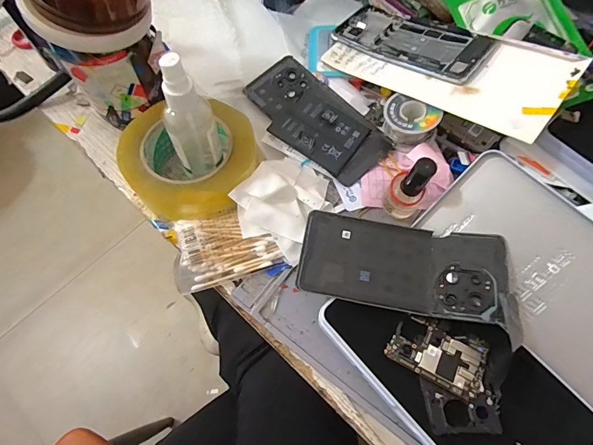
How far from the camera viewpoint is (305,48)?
1.369 feet

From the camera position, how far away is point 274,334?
0.978 feet

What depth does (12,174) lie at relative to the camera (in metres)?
1.215

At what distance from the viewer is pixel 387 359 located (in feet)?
0.876

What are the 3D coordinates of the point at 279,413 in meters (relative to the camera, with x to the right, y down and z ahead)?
(-0.020, 0.227, 0.428)

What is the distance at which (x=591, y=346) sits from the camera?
0.264 metres

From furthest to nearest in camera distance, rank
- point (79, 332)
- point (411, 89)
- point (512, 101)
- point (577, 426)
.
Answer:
point (79, 332) → point (411, 89) → point (512, 101) → point (577, 426)

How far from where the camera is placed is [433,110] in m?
0.347

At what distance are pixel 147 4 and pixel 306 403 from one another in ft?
1.451

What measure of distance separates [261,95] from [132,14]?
139mm

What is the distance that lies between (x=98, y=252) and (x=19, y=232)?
26.5 cm

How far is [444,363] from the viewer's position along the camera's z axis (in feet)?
0.858

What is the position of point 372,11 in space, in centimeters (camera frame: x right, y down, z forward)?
(9.2, -25.5, 43.7)

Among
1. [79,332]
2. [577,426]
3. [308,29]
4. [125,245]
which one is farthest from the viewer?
[125,245]

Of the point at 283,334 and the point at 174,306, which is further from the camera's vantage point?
the point at 174,306

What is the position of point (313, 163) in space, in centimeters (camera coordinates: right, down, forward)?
(1.7, -5.9, 36.2)

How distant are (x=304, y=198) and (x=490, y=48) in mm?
242

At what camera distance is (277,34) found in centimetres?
41.8

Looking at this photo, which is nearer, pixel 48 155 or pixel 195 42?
pixel 195 42

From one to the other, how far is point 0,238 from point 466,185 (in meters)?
1.328

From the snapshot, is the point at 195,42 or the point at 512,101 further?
the point at 195,42

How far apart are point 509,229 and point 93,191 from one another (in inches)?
49.50

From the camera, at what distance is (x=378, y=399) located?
27.2 cm
